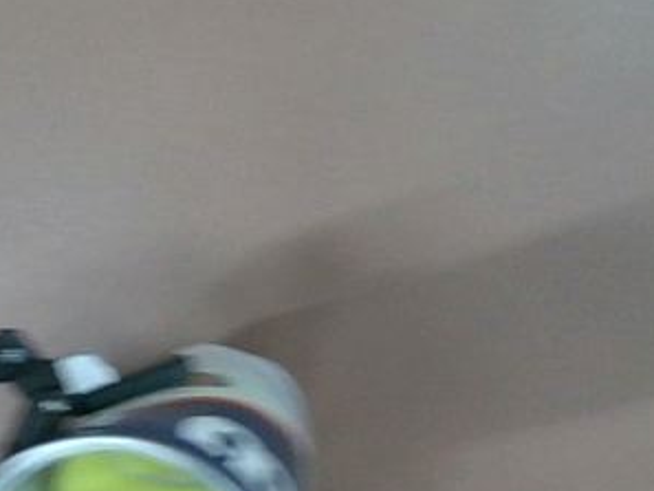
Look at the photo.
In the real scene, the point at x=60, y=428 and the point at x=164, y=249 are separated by 14 cm, point to point.
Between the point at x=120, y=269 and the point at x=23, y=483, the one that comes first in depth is the point at x=23, y=483.
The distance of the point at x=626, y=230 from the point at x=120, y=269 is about 21 cm.
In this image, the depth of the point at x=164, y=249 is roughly 36 cm.
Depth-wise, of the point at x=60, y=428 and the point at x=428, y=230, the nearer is the point at x=60, y=428.
